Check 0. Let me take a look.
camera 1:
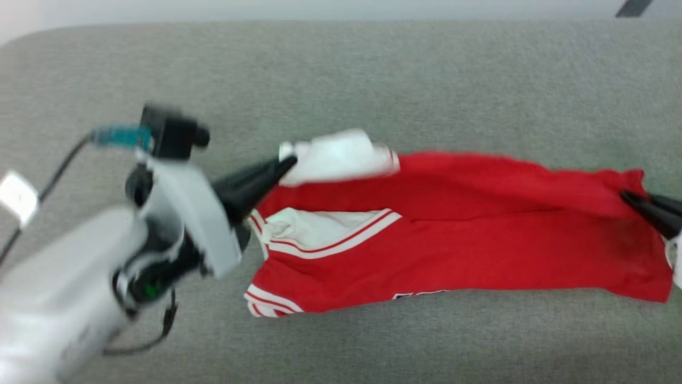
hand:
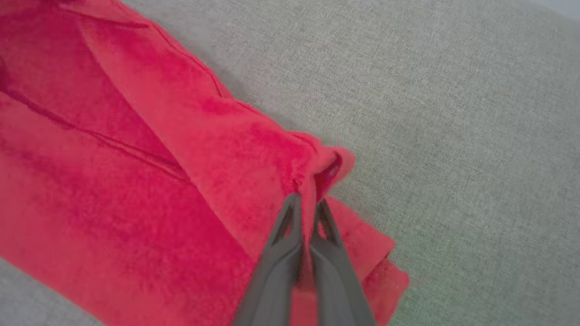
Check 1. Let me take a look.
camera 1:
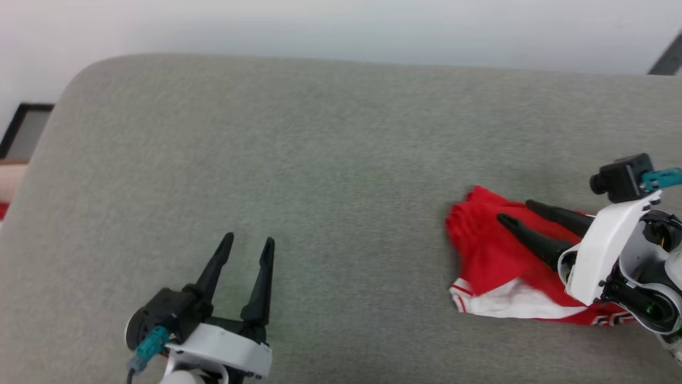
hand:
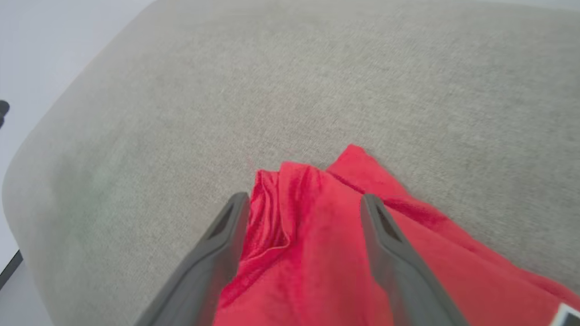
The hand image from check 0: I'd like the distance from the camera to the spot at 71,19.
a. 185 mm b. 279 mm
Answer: a. 185 mm
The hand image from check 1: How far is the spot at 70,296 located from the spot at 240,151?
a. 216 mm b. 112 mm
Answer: a. 216 mm
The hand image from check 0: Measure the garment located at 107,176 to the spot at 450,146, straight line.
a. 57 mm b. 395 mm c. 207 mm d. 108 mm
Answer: c. 207 mm
